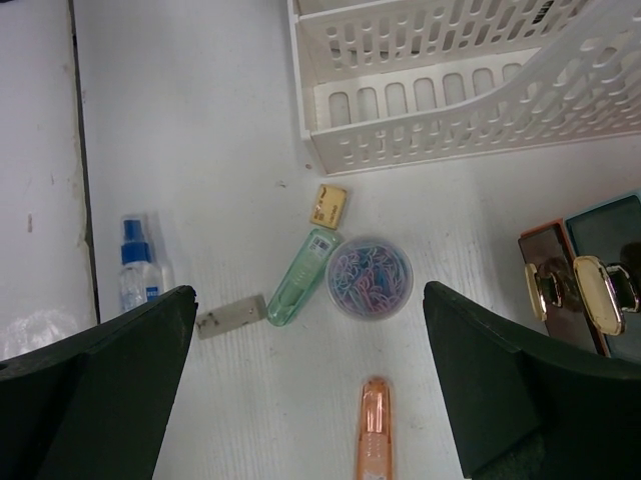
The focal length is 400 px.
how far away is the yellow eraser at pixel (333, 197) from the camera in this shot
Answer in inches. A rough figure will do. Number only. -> 12
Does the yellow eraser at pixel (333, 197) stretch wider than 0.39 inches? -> yes
